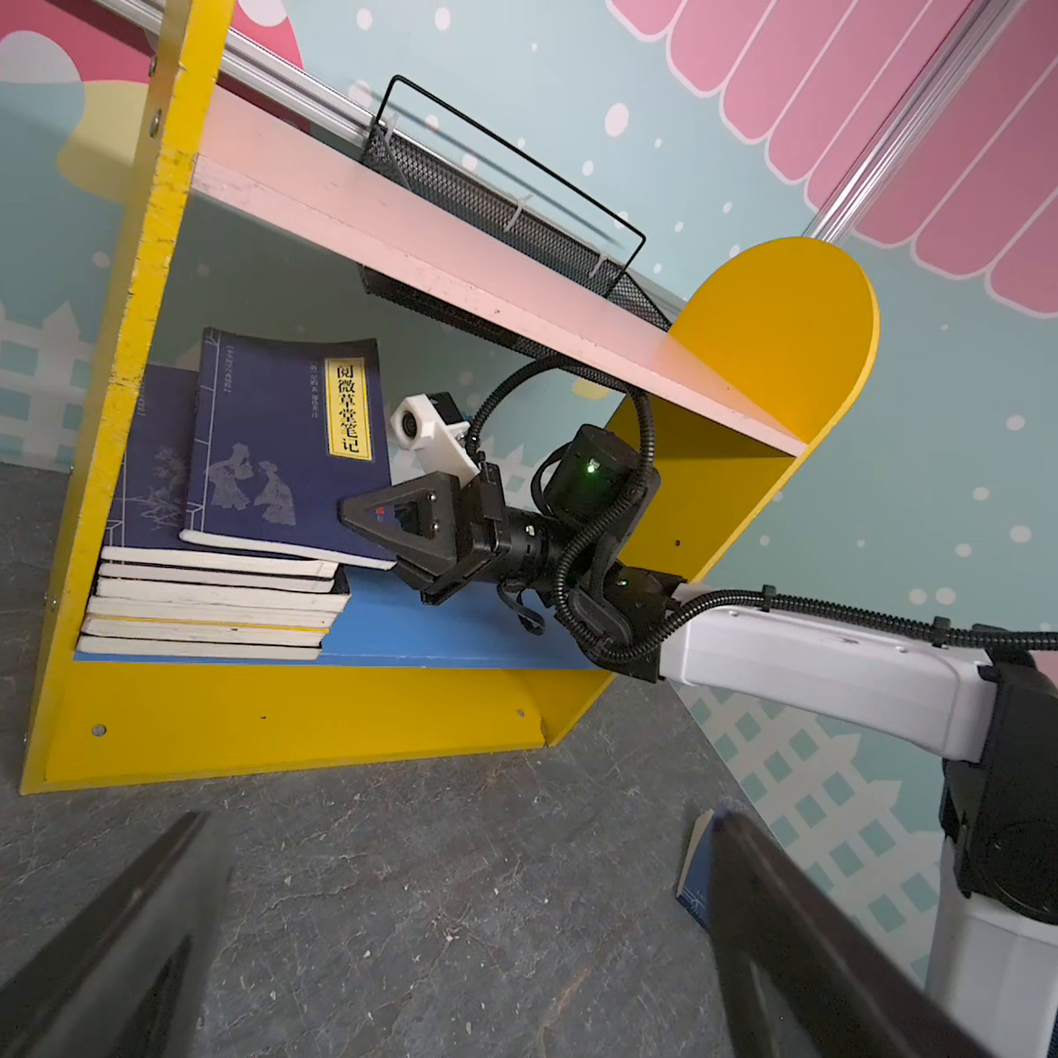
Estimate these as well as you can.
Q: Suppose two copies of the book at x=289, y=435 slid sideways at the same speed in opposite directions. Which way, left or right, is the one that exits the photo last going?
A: Right.
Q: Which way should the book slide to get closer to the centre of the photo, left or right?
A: Right.
